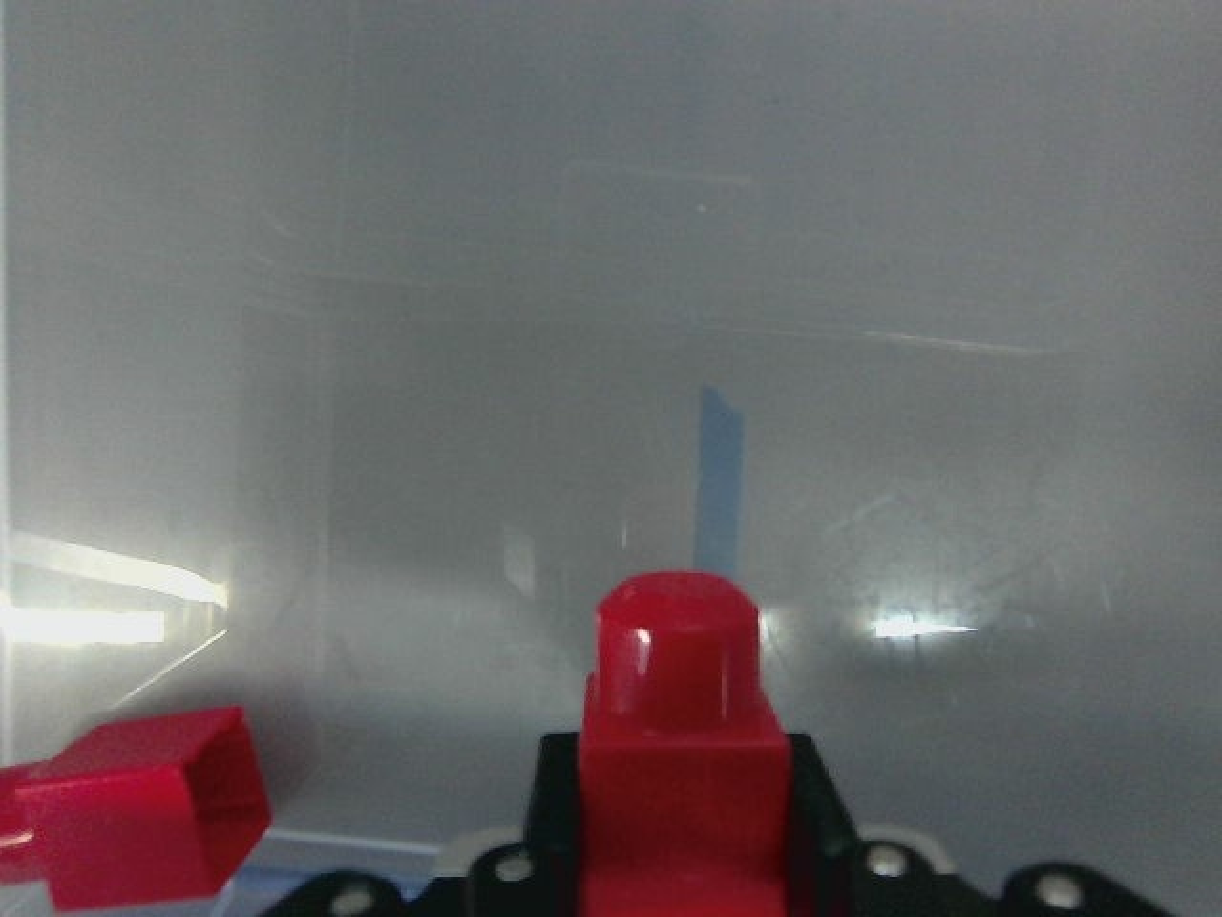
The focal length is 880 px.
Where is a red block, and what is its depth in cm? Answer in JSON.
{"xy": [684, 765], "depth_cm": 13.5}
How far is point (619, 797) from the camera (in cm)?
13.5
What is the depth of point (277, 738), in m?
0.22
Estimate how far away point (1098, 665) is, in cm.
20.7
